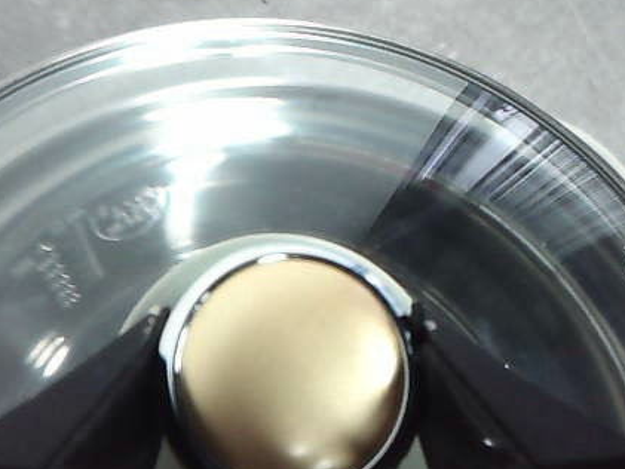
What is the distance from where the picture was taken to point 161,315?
12.3 cm

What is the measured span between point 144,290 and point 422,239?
0.084m

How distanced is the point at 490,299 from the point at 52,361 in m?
0.129

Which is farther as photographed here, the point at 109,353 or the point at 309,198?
the point at 309,198

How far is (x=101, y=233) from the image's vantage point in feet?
0.633

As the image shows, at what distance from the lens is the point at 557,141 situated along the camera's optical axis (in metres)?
0.183

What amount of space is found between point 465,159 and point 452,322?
0.049m

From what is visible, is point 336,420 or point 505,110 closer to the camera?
point 336,420

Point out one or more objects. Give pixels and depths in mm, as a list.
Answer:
- lid (250, 164): 197 mm

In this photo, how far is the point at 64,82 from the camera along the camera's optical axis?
0.572 ft

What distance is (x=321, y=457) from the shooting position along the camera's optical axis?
0.105 meters

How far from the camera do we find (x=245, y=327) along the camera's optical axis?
0.110 meters

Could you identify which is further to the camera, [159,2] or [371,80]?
[159,2]

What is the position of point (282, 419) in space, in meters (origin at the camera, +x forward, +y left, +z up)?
(0.105, 0.005, -0.028)

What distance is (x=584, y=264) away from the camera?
0.608 ft

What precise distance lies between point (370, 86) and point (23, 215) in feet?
0.335

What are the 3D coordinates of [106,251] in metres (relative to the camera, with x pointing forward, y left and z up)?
(0.195, 0.060, -0.005)

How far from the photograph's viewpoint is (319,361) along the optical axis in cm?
10.9
